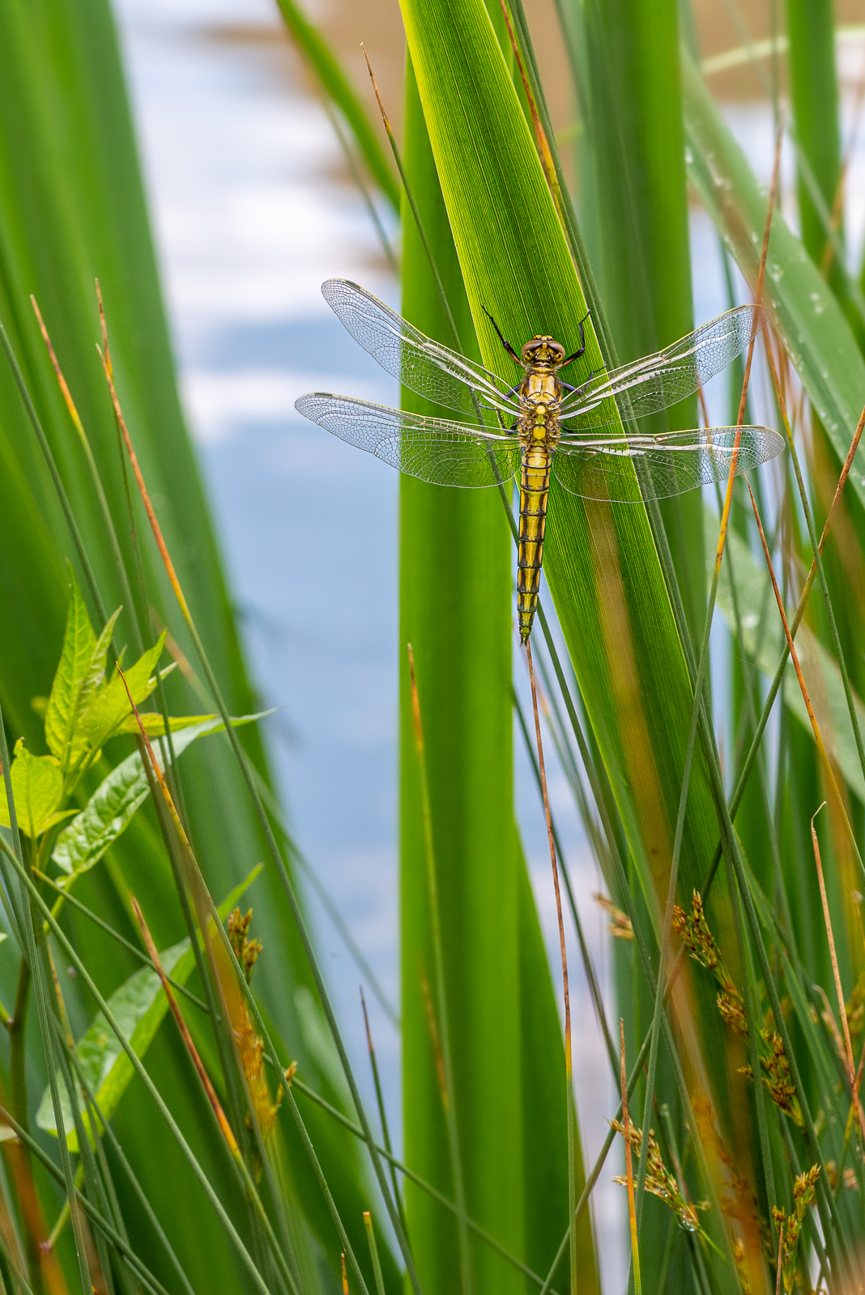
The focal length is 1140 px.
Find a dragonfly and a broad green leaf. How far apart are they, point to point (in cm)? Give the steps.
Dragonfly: pixel (540, 418), depth ~ 18.3 cm
Broad green leaf: pixel (135, 1027), depth ~ 16.2 cm
Difference across the image ~ 10.9 cm
Depth difference = 18.3 - 16.2 = 2.1 cm
Straight-line distance = sqrt(difference across the image**2 + depth difference**2) = sqrt(10.9**2 + 2.1**2) = 11.1 cm
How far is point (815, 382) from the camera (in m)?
0.200
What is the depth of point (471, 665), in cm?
19.9
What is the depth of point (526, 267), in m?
0.157
